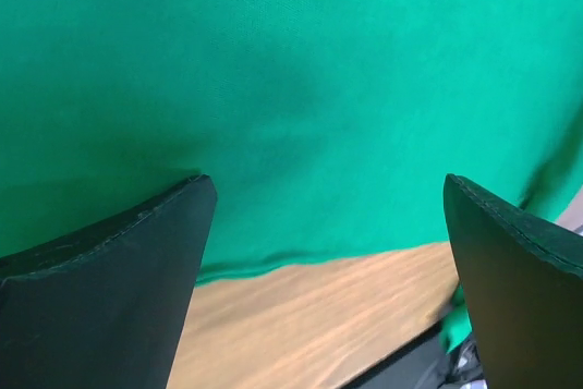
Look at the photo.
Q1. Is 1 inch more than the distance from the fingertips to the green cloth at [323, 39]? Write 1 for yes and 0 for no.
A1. 0

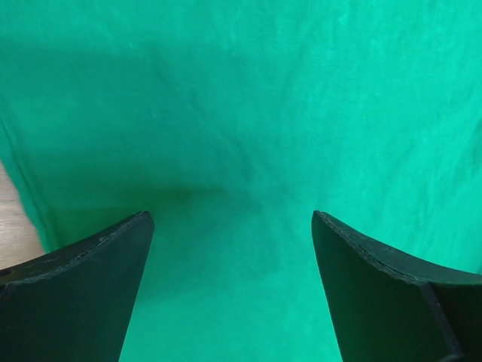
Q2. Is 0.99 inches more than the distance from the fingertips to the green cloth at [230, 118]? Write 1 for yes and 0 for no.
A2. 0

